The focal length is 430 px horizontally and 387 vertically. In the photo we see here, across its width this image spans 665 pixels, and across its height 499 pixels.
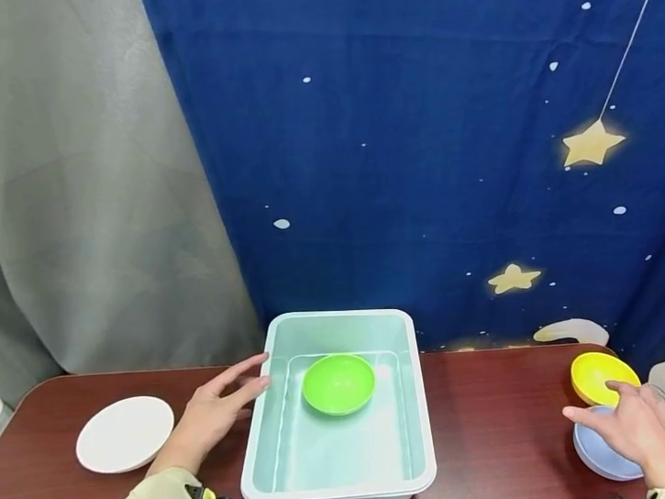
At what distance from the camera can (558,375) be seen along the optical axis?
2.355 feet

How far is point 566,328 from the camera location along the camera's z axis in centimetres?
72.4

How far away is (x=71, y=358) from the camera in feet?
2.534

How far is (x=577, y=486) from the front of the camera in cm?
55.6

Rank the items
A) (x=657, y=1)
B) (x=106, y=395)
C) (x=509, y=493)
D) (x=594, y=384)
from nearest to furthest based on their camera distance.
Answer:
(x=657, y=1), (x=509, y=493), (x=594, y=384), (x=106, y=395)

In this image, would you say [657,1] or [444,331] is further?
[444,331]

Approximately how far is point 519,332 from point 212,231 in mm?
530

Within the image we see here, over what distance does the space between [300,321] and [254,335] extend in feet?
0.274

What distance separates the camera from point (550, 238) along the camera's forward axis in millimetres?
559

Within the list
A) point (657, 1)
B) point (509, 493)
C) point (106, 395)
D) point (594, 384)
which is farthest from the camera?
point (106, 395)

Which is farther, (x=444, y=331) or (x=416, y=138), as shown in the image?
(x=444, y=331)

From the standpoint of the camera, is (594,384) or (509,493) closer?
(509,493)

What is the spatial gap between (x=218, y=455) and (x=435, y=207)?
1.684ft

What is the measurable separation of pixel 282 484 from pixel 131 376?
1.121ft

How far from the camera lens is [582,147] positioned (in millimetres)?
460

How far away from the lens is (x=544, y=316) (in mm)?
692

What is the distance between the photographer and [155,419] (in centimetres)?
62.9

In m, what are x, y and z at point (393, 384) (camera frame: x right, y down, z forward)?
(0.101, 0.246, 0.698)

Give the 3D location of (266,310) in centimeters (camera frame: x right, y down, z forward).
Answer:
(-9.3, 10.0, 66.7)

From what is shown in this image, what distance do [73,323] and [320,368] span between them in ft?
1.170

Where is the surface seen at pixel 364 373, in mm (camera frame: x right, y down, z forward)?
(52, 215, 672)

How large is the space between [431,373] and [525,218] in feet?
1.204

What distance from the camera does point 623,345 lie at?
716 mm
